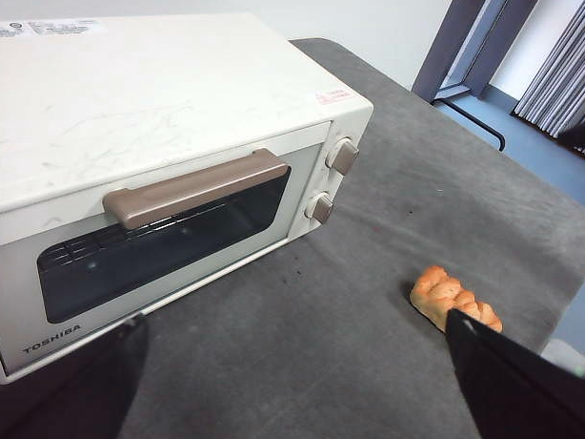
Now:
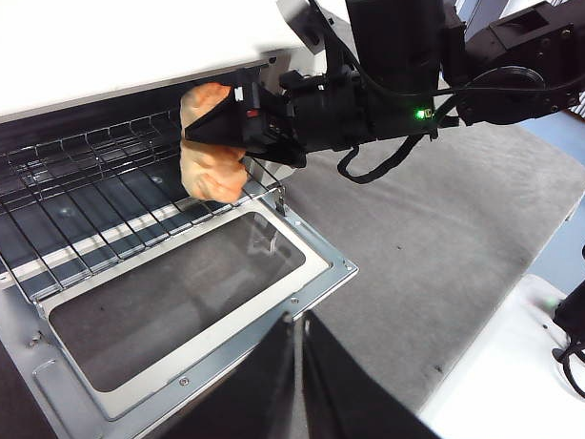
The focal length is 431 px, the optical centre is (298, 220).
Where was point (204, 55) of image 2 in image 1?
[253, 125]
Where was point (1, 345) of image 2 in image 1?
hidden
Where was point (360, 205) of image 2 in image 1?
[385, 260]
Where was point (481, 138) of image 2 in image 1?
[501, 189]
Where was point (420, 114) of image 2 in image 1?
moved
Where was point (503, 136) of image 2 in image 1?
[522, 187]
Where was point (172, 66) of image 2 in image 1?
[224, 138]
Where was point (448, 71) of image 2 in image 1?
moved
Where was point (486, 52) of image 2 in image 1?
moved
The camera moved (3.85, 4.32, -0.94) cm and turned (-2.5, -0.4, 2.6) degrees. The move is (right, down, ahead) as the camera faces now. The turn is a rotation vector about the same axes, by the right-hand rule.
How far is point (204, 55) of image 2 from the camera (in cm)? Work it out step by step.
In image 1: (253, 125)
Lens distortion: small
With the camera's turn undone = (253, 125) rotated by (2.5, 0.4, -2.6) degrees = (251, 107)
Disparity in y = 107 - 55 = 52 px
Pixels from centre = 107 - 220 = -113 px
Depth = (focal length · move down - pixels from centre · move ahead) / disparity = (431 · 4.32 - (-113) · (-0.94)) / 52 = (1861.92 - 106.22) / 52 = 1755.7 / 52 = 33.8 cm
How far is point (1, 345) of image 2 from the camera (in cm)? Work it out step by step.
In image 1: hidden, so can't triangulate
Estimated depth ≈ 35.3 cm
